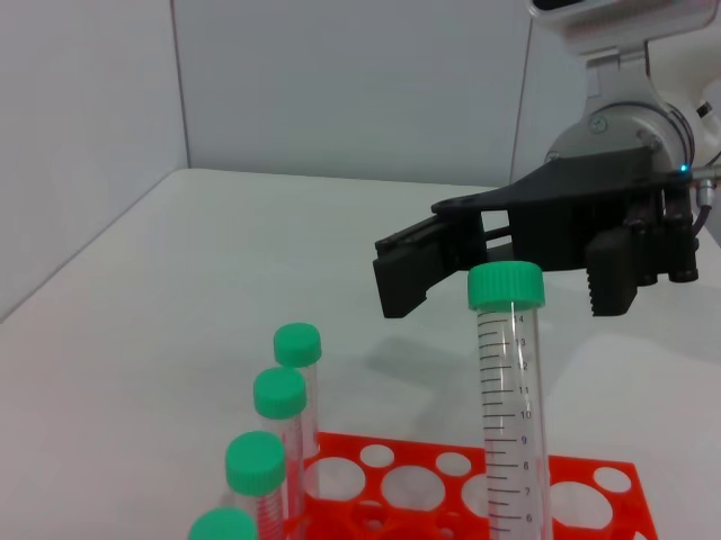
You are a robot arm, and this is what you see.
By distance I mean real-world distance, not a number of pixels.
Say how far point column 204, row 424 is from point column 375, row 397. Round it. Best guess: 11cm.
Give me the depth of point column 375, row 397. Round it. Around 44cm.
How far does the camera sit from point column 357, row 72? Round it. Roughly 73cm.
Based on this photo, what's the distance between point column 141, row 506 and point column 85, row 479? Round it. It comes to 4cm.
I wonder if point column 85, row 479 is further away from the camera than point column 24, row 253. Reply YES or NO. NO
